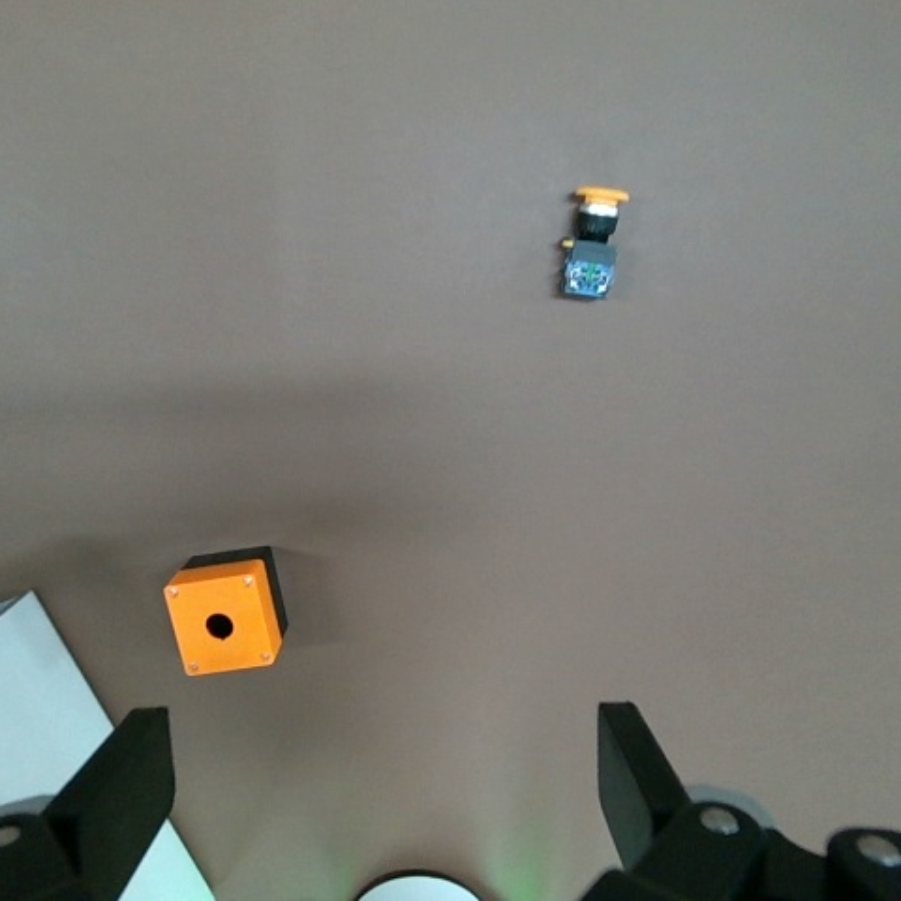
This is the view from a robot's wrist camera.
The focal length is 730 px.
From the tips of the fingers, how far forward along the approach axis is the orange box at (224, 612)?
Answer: 0.386 meters.
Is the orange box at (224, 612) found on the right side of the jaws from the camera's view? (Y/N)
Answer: N.
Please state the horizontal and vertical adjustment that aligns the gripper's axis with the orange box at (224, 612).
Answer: Left by 0.146 meters, down by 0.108 meters.
